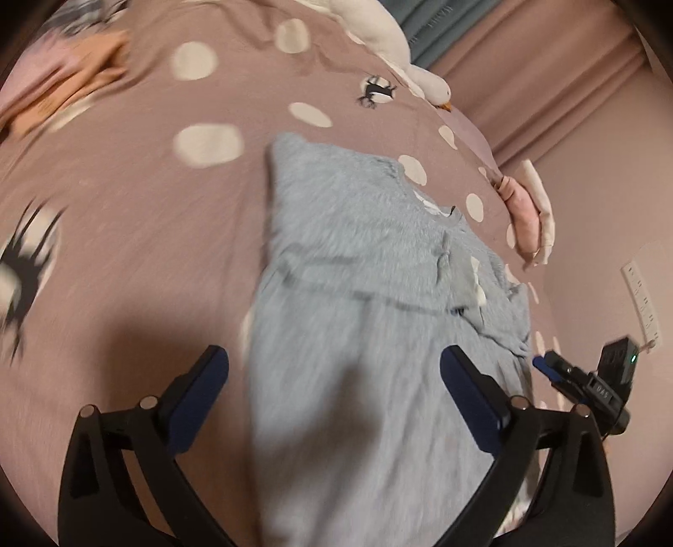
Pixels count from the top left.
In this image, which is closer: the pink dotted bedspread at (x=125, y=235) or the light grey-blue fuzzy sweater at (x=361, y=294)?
The pink dotted bedspread.

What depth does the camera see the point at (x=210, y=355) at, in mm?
About 93 mm.

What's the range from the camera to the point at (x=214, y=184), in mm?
About 178 mm.

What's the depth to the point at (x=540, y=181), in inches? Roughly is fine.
About 20 in.

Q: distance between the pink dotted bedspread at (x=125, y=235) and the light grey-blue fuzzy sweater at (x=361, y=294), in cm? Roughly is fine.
About 18 cm.

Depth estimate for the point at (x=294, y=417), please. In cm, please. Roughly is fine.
About 13 cm.

